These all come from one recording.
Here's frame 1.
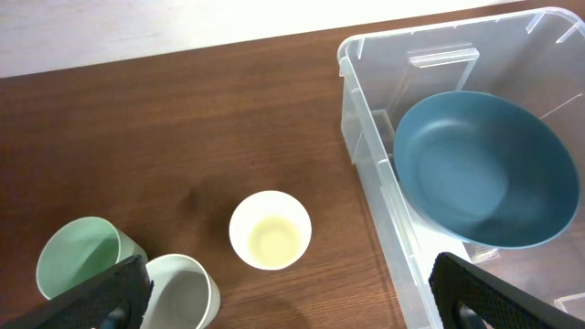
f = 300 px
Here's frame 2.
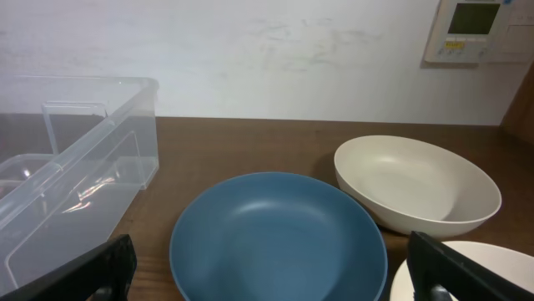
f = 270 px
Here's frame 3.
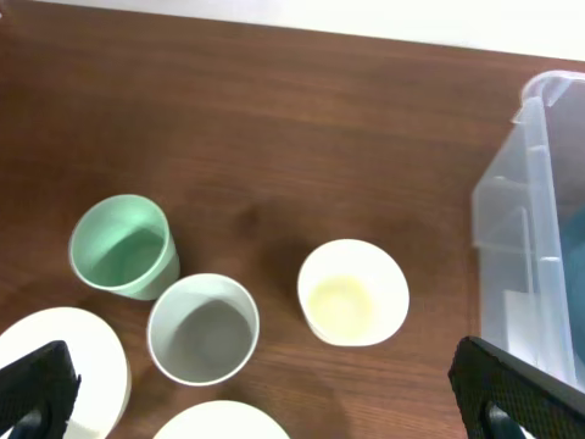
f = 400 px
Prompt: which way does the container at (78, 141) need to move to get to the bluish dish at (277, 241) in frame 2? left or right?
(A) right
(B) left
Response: (A)

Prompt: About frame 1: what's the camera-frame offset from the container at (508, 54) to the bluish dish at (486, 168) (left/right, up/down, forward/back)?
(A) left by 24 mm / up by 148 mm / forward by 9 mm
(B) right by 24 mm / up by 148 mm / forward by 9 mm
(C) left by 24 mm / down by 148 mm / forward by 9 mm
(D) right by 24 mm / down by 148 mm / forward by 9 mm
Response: (C)

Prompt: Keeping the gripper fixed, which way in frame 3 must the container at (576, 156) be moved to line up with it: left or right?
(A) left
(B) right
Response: (A)

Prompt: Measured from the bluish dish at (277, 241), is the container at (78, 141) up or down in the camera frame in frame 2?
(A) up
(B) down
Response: (A)

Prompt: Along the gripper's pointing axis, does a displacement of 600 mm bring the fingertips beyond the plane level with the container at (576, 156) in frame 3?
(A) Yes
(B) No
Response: (A)

